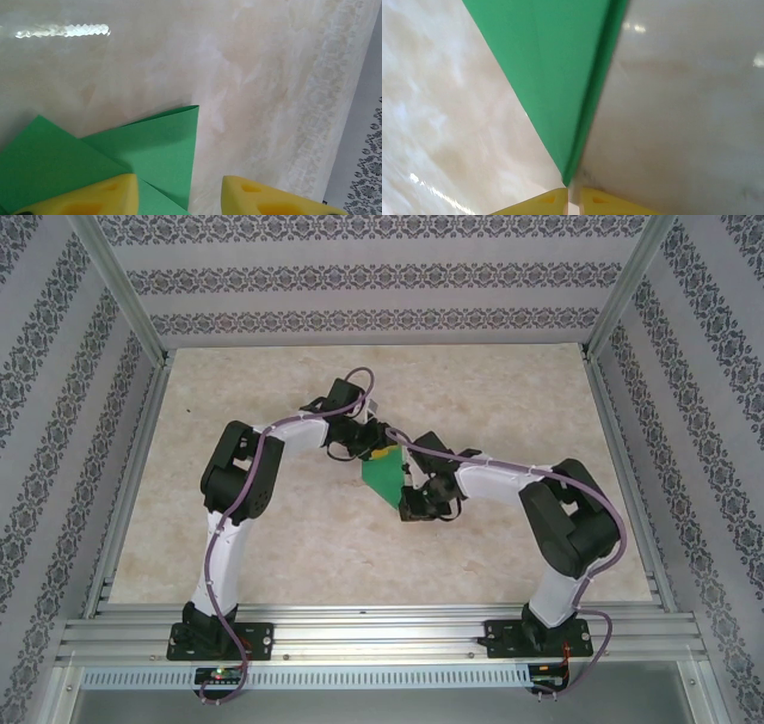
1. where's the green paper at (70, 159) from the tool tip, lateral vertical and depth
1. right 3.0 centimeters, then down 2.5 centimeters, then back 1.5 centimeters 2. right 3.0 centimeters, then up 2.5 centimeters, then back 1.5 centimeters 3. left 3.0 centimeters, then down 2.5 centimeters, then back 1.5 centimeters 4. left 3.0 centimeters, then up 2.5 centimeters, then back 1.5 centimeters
4. left 3.0 centimeters, then up 2.5 centimeters, then back 1.5 centimeters
